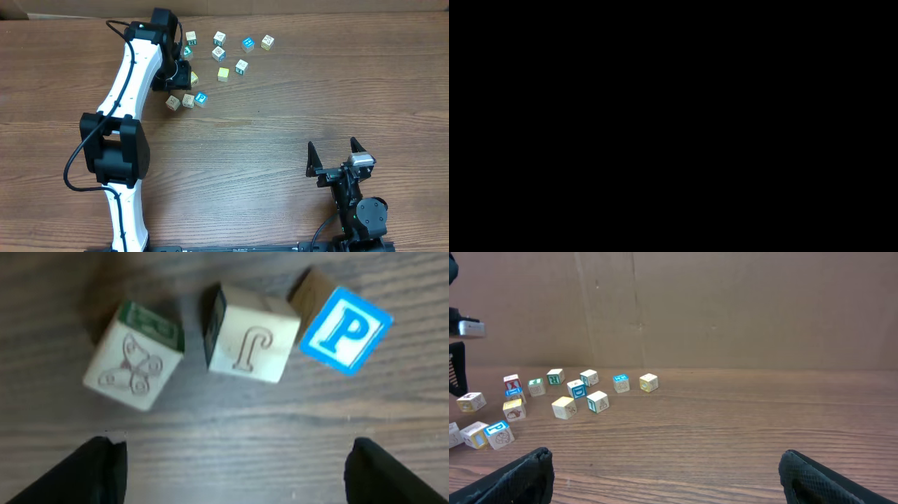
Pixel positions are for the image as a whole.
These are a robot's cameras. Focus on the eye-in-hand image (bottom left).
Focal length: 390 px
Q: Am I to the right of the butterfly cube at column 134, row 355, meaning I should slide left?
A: yes
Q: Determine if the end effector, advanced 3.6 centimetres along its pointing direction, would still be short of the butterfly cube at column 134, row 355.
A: yes
